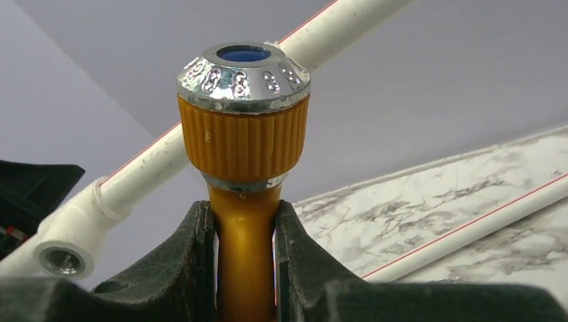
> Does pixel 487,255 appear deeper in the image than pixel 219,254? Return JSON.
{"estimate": true}
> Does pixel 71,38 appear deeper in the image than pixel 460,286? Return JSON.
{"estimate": true}
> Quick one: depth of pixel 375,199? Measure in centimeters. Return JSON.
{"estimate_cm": 71.5}
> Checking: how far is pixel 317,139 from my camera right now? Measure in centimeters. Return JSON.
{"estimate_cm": 75.5}
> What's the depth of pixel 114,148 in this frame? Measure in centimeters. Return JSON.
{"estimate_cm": 82.1}
